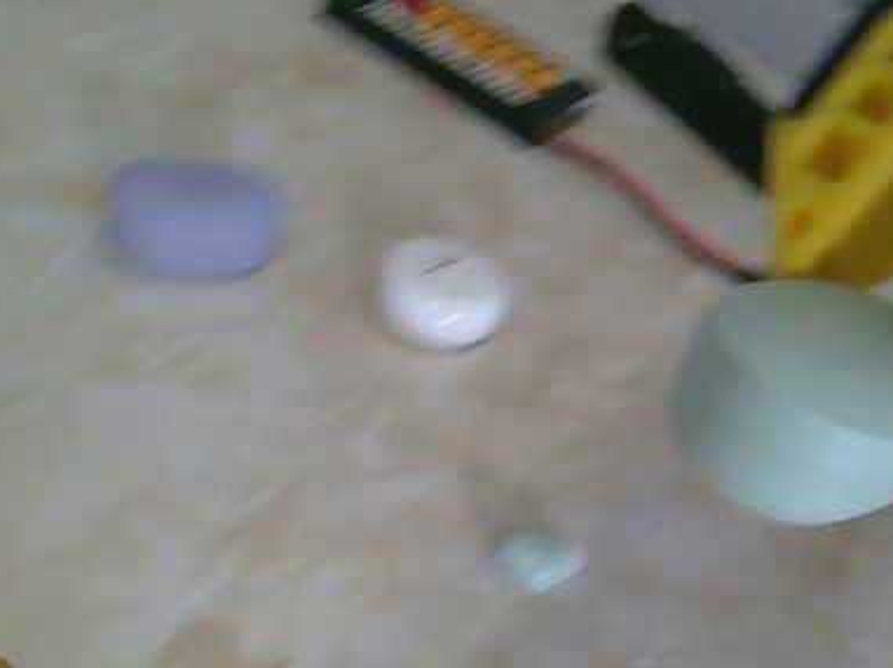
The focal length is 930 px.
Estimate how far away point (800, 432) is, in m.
0.136
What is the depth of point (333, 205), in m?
0.383
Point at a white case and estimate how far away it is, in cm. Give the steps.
Location: (446, 294)
Opposite edges: (379, 285), (509, 303)
Apparent span = √((509 − 379)² + (303 − 285)²) = 131 px
Physical span ≈ 4.9 cm
Distance from the camera = focal length × physical span / apparent span = 930 × 4.9 / 131 = 34.8 cm
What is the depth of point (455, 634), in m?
0.259
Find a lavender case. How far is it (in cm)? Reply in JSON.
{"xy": [198, 219], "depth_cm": 31.1}
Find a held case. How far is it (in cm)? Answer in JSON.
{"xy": [816, 406], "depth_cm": 13.5}
